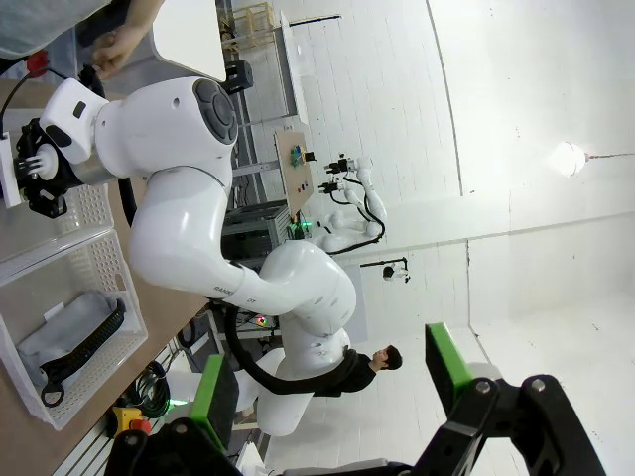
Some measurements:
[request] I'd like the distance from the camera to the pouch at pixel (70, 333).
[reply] 45.6 cm
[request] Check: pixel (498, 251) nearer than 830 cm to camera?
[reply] yes
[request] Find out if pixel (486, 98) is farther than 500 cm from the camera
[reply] no
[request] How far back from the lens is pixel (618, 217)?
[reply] 373.4 cm
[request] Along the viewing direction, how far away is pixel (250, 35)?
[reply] 358.9 cm
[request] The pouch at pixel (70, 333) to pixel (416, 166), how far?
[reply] 408.9 cm
